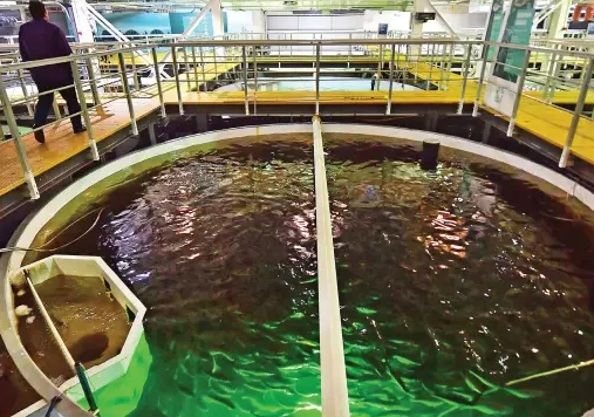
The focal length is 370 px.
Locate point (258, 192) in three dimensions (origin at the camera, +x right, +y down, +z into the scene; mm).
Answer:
(-326, -146, 3285)

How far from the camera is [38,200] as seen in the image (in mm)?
2905

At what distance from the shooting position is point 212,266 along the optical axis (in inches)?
94.7

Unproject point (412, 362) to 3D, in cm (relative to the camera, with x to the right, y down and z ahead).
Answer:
(55, 71, 170)

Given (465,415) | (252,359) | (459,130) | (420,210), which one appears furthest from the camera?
(459,130)

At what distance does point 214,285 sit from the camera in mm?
2255

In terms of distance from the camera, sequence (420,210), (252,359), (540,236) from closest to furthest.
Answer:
(252,359) → (540,236) → (420,210)

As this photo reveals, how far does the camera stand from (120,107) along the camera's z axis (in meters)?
4.68

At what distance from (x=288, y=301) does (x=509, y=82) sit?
3.57m

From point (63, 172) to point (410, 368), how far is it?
9.51ft

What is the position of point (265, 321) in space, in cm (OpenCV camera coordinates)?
(-16, 59, 200)

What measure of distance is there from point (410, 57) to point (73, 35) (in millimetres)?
10458

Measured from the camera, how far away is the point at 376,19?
32.3ft

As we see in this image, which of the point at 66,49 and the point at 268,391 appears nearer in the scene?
the point at 268,391

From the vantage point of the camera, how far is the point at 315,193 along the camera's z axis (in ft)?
10.3

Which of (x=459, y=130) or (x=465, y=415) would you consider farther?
(x=459, y=130)

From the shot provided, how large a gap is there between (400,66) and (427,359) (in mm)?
7824

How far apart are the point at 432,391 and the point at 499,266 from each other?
1003 millimetres

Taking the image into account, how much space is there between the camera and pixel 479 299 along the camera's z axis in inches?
77.8

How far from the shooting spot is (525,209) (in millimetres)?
2791

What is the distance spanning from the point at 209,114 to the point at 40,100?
5.96 feet

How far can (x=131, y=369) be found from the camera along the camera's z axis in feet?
5.82

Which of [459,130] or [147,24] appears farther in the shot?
[147,24]
